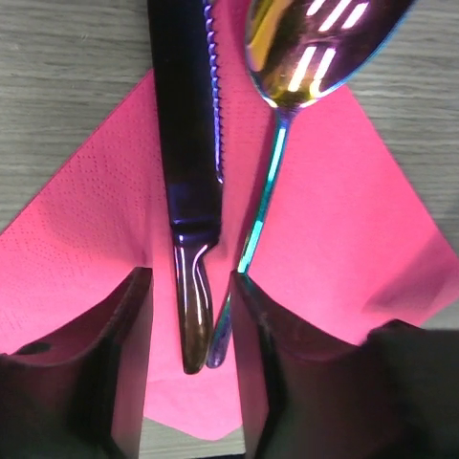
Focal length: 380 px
(1) In a list sorted by increasing x-coordinate, would an object exactly at the image centre come before or after the napkin near (353, 255)?
Solution: Before
(2) From the point of view of a person staring straight into this camera, is the napkin near (353, 255) toward their left or right?
Solution: Left
